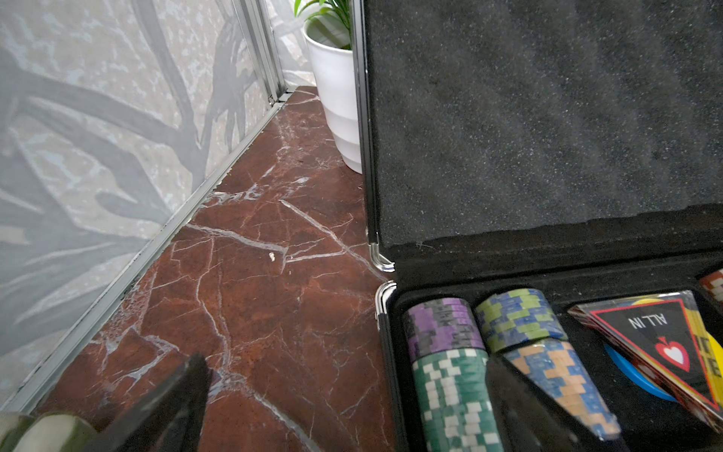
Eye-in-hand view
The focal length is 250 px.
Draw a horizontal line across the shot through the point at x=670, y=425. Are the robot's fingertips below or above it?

above

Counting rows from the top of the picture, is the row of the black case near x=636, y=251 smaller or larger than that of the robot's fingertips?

smaller

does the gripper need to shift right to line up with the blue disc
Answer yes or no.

yes

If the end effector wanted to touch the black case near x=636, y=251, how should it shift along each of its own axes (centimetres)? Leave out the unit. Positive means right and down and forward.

[17.1, -0.3, 7.0]

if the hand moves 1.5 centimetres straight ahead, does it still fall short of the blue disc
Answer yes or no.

yes

